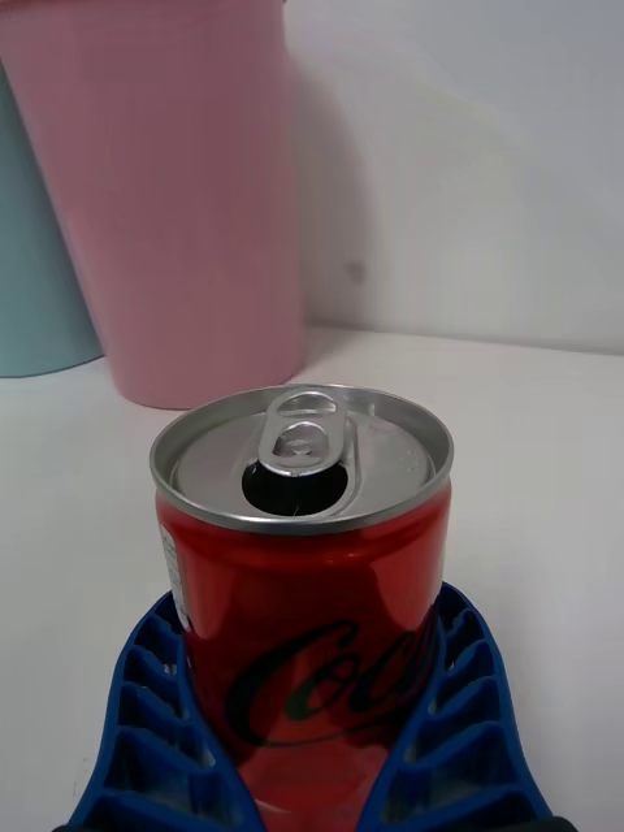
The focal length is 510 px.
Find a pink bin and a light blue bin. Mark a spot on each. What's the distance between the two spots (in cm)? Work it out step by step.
Pink bin: pixel (165, 163), depth ≈ 26.1 cm
Light blue bin: pixel (42, 310), depth ≈ 37.8 cm
Gap in the image plane ≈ 13.4 cm
Depth gap = 37.8 - 26.1 = 11.7 cm
Straight-line distance = √(gap in the image plane² + depth gap²) = √(13.4² + 11.7²) = 17.8 cm
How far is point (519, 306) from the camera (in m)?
0.375
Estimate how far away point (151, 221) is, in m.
0.276
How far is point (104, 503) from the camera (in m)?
0.266
